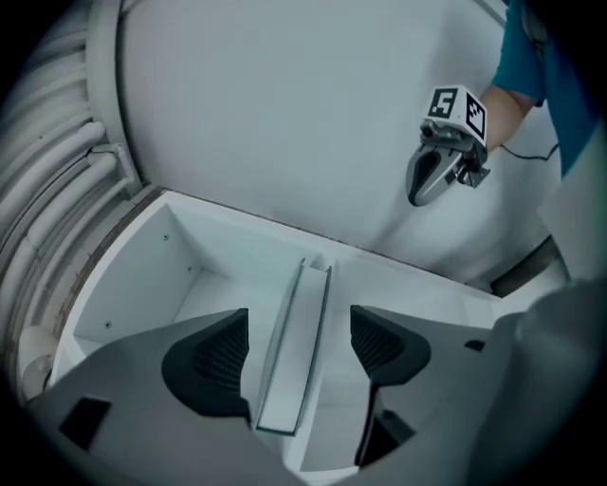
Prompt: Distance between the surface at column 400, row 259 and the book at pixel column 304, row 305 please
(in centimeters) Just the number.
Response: 73.9

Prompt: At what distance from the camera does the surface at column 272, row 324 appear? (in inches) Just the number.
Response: 12.5

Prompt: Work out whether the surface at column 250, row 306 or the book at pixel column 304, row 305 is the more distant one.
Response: surface at column 250, row 306

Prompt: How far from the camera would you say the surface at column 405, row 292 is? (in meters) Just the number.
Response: 0.243

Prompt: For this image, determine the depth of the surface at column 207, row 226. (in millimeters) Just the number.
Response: 217

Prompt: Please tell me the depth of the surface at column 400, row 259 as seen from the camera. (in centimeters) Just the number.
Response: 65.7

